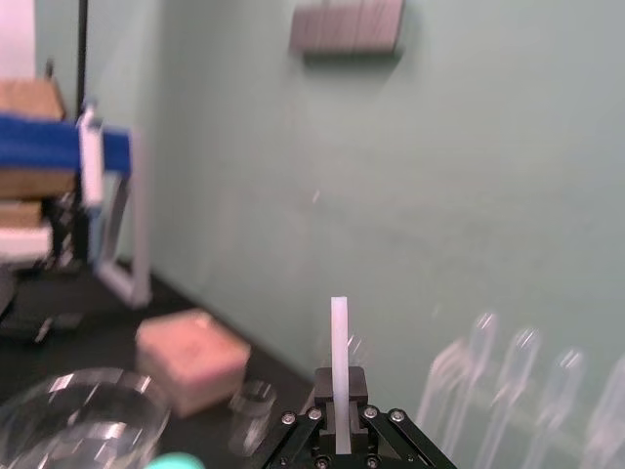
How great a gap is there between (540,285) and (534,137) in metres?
0.222

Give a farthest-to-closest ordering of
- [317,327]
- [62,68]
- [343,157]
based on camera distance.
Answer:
[62,68] → [317,327] → [343,157]

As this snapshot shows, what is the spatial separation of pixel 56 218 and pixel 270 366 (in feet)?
4.912

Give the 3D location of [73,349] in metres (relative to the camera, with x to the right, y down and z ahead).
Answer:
(-0.313, 0.140, 0.491)

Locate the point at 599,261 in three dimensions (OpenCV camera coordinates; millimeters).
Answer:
(389, 28, 525)

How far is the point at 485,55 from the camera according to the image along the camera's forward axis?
60.0 cm

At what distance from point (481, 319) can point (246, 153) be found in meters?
0.680

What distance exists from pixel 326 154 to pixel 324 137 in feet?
0.124

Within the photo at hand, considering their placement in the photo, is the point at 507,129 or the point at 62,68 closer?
the point at 507,129

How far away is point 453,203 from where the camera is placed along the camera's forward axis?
2.140 ft

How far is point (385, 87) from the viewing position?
2.362 ft

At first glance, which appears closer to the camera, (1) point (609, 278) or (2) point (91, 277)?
(1) point (609, 278)

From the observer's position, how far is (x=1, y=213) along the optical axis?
1453 mm

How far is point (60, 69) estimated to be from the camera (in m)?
1.905

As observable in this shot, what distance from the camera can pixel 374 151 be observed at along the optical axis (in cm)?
74.5

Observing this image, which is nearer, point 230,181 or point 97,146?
point 97,146

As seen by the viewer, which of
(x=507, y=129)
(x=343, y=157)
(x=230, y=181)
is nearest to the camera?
(x=507, y=129)

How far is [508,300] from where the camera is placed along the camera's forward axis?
60.5cm

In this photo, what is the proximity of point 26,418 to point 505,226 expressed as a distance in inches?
24.18

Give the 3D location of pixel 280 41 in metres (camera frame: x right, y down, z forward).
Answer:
(-0.082, -0.461, 0.885)

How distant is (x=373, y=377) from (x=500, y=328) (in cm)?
28.4

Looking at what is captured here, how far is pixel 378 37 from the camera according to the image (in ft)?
2.239

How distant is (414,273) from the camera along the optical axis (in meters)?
0.708
